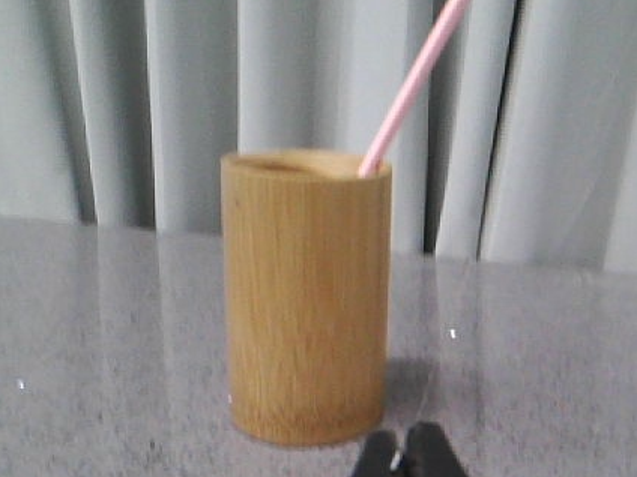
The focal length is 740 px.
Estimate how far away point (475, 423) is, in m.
0.383
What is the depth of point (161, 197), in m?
0.746
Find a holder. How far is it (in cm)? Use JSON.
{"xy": [307, 300], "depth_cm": 32.7}
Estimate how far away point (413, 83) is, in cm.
35.9
